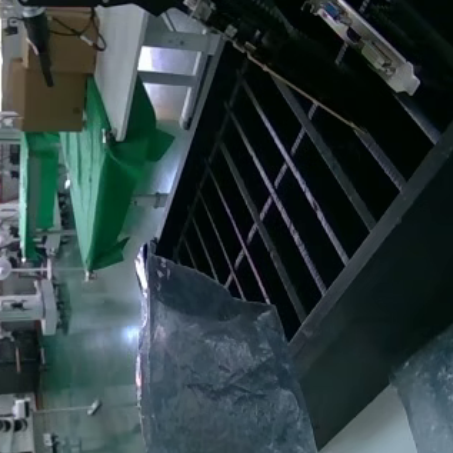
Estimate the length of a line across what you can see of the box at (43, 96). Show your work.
True size: about 27.3 cm
Endpoints: (9, 93), (84, 101)
Size in the image = sqrt((84 - 9)^2 + (101 - 93)^2) = 75 px
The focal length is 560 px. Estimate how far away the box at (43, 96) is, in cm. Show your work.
Distance from the camera = focal length * true size / size in the image = 560 * 27.3 / 75 = 203.8 cm
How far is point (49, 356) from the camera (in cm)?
797.3
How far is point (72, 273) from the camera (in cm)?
626.6
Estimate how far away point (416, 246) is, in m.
0.381
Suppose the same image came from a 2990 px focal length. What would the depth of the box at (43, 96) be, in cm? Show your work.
Distance from the camera = focal length * true size / size in the image = 2990 * 27.3 / 75 = 1088.4 cm
